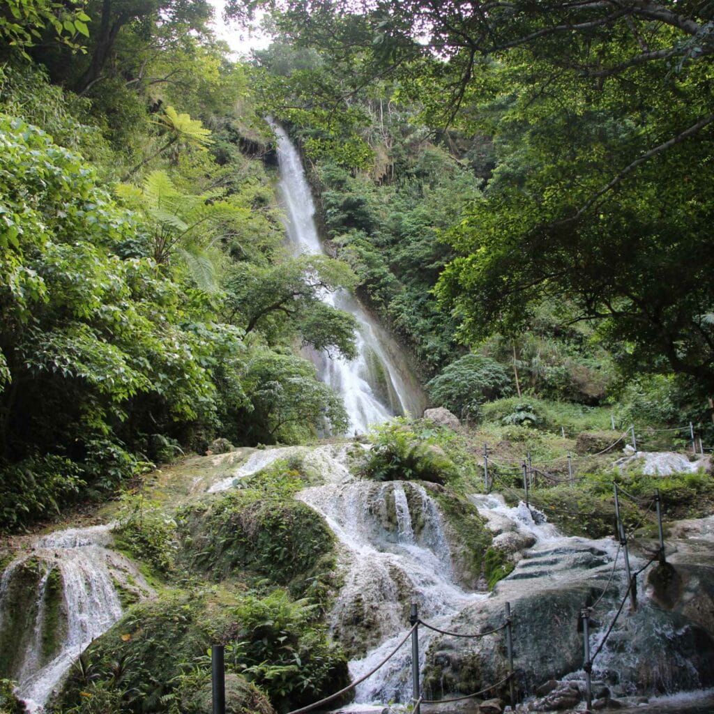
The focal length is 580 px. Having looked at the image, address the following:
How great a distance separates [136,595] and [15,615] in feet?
3.87

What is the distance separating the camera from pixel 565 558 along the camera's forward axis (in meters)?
7.74

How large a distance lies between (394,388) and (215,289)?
38.6 ft

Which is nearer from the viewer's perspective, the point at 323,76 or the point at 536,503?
the point at 323,76

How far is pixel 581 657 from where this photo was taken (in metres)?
5.31

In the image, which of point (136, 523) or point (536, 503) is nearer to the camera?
point (136, 523)

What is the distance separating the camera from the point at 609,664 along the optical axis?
5316mm

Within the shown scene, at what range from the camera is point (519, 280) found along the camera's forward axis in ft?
25.4

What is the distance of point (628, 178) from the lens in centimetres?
670

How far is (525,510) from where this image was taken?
1043cm

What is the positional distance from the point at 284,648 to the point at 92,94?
1522 centimetres

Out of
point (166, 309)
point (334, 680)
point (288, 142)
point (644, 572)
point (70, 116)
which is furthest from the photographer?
point (288, 142)

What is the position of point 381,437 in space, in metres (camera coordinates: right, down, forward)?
(0.41, 1.38, 9.98)

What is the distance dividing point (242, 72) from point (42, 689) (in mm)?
17943

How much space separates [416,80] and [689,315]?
15.3 ft

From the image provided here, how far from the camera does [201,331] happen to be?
10.5 meters

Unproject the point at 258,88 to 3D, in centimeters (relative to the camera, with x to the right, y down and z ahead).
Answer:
(-132, -360, 784)

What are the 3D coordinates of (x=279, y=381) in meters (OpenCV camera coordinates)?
(-1.81, 0.58, 13.70)

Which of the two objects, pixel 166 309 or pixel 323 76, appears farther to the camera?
pixel 166 309

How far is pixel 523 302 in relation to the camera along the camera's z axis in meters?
8.03

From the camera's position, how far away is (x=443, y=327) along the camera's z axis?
25.6m

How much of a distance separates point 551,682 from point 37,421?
307 inches

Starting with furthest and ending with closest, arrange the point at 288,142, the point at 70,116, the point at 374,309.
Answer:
the point at 288,142 > the point at 374,309 > the point at 70,116
